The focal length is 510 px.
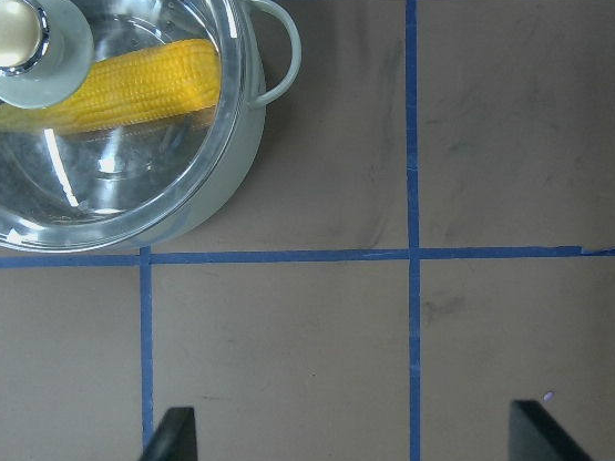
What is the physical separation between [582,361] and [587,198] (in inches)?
5.87

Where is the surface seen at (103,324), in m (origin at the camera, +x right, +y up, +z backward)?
(-0.185, -0.085, -0.468)

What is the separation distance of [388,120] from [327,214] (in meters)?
0.10

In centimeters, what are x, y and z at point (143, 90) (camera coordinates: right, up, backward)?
(-11.9, 10.2, -37.2)

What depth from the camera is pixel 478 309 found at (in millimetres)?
465

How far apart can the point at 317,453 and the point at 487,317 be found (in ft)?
0.65

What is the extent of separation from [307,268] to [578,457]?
1.172 feet

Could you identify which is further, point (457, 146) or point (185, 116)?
point (457, 146)

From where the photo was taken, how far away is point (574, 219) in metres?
0.46

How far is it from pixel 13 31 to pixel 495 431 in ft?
1.57

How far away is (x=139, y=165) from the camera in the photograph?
40.1cm

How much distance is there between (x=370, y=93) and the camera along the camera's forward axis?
459 millimetres

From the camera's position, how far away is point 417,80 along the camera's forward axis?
1.503 ft

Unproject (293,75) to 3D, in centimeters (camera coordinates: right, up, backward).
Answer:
(-1.0, 10.4, -34.3)

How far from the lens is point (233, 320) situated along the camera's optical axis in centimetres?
46.7

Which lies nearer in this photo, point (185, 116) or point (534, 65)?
point (185, 116)

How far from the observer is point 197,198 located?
0.36 meters

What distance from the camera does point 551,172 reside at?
18.11 inches

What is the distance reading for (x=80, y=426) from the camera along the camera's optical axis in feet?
1.55

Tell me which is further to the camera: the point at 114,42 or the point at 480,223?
the point at 480,223

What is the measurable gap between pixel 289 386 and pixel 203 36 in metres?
0.31
